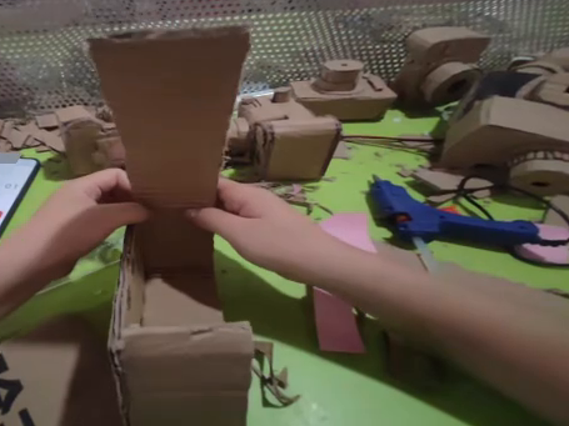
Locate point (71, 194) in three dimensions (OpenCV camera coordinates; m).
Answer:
(-0.136, -0.016, 0.233)

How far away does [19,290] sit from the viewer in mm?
200

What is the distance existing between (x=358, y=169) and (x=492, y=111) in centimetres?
13.4

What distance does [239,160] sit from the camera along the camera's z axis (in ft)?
1.602

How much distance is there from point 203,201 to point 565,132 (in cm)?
38.8

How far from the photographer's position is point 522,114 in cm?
49.6

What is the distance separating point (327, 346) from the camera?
0.992 ft

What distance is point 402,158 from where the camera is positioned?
55.7 cm

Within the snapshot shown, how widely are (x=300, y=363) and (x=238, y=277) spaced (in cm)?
9.1

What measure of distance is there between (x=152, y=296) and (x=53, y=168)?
0.266 m

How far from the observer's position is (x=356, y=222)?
41.1 cm

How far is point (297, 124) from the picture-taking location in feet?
1.317

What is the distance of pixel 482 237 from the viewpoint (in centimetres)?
42.4

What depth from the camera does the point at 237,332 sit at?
17.3cm

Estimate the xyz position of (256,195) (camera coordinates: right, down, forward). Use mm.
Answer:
(-19, -15, 274)

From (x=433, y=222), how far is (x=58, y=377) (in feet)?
1.138

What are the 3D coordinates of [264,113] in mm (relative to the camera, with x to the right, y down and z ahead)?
(-23, -147, 454)
